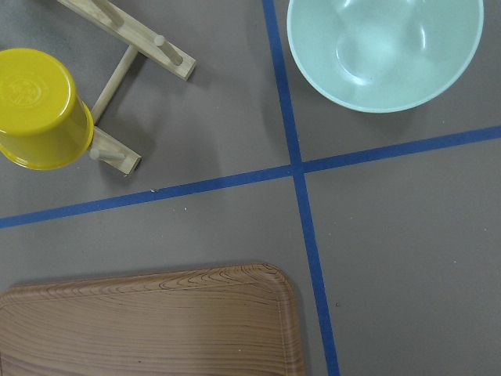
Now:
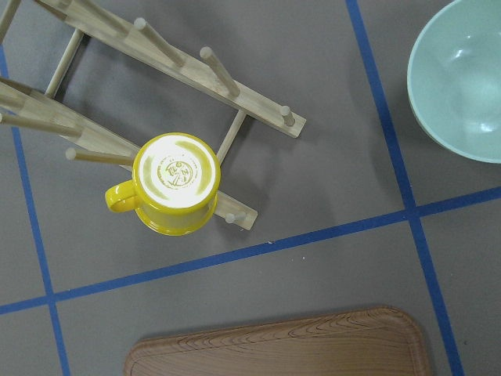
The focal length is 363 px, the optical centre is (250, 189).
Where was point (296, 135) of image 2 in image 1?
[184, 76]
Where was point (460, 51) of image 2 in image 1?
out of view
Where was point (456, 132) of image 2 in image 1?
[343, 84]
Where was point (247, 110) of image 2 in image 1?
[133, 44]
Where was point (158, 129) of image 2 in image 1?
hidden
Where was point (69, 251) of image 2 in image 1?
out of view
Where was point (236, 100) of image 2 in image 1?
[119, 30]
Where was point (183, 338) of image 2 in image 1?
[53, 285]
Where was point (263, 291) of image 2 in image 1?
[141, 241]
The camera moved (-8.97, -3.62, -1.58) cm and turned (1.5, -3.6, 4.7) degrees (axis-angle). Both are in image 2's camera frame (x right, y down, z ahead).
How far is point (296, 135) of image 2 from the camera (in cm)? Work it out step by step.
In image 1: (184, 76)
Lens distortion: small
Corrected for the turn = (184, 76) rotated by (-1.5, 3.6, -4.7) degrees = (199, 92)
Parallax in x = 199 - 296 = -97 px
Pixels from centre = 199 - 250 = -51 px
Depth = (focal length × move right - pixels from centre × move ahead) / parallax = (363 × (-8.97) - (-51) × (-1.58)) / (-97) = (-3256.11 - 80.58) / (-97) = -3336.69 / (-97) = 34.4 cm
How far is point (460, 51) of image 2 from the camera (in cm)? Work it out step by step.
In image 1: out of view, so can't triangulate
Estimated depth ≈ 31.4 cm
